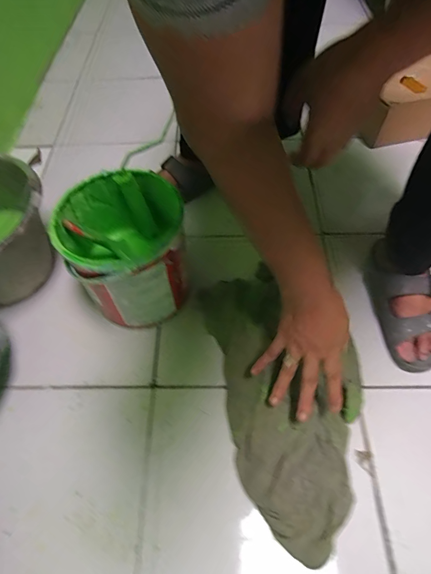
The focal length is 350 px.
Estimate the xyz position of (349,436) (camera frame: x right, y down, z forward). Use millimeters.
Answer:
(191, 214, 491)

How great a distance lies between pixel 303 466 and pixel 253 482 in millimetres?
70

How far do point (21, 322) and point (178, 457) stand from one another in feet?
1.207

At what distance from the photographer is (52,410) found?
53.6cm

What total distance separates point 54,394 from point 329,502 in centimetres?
43.3

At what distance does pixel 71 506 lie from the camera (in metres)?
0.458

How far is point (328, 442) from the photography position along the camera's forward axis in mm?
483

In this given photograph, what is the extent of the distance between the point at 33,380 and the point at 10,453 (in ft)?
0.368

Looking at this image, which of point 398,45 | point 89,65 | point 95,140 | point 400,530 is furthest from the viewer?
point 89,65

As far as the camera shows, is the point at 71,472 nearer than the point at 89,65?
Yes

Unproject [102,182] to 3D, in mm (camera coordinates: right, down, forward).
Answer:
(-174, -160, 546)

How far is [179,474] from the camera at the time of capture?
48.3 cm

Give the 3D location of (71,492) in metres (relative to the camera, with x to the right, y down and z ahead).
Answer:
(-0.200, 0.285, 0.469)

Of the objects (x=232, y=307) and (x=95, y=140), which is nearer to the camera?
(x=232, y=307)

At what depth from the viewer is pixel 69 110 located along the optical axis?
1044mm

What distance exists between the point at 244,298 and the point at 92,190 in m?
0.297

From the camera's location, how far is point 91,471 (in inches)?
19.12

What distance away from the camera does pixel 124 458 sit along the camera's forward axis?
0.495 meters

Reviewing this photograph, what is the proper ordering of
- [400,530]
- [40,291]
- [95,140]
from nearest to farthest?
1. [400,530]
2. [40,291]
3. [95,140]

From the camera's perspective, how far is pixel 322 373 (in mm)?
449

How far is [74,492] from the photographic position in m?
0.469

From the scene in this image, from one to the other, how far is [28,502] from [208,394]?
0.930ft

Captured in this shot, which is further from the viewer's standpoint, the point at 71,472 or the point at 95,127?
the point at 95,127
